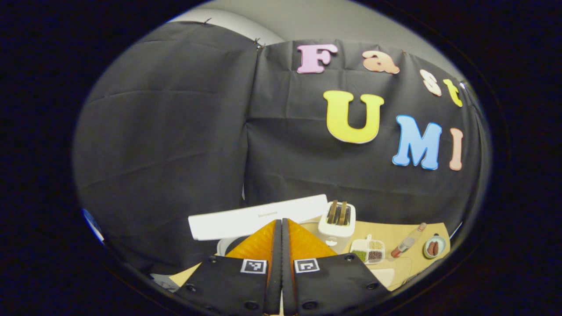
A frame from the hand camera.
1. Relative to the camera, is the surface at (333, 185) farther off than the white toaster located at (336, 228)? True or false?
True.
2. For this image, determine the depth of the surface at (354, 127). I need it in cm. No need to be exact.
72 cm.
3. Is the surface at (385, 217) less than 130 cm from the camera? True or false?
True.
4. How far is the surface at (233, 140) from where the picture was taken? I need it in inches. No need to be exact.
35 in.
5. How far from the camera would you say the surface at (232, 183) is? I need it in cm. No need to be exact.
93 cm.
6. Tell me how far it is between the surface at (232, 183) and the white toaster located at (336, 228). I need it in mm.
750 mm.
